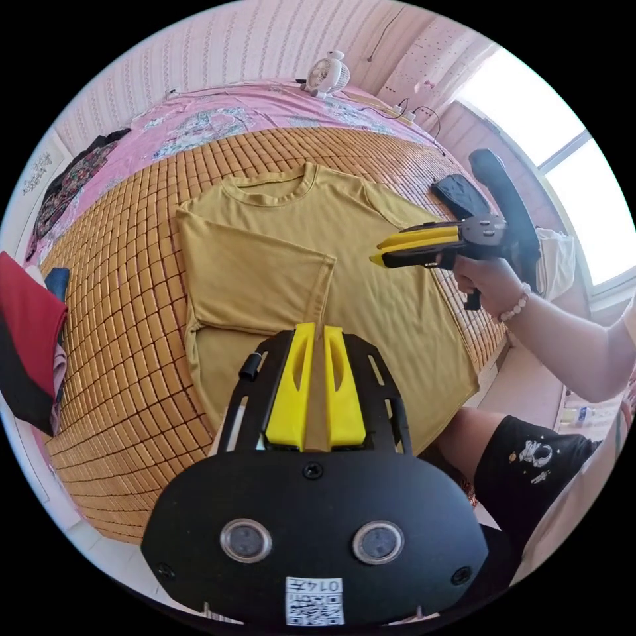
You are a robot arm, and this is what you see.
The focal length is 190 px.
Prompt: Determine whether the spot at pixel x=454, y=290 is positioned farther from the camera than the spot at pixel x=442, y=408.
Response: Yes.

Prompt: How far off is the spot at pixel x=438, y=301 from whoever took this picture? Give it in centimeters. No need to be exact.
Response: 32

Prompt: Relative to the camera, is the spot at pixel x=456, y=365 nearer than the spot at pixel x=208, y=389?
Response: No.

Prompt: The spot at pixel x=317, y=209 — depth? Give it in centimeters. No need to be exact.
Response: 30

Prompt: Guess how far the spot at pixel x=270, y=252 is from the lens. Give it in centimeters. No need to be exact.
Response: 27

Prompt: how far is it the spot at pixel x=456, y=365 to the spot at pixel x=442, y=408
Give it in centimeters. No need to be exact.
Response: 9

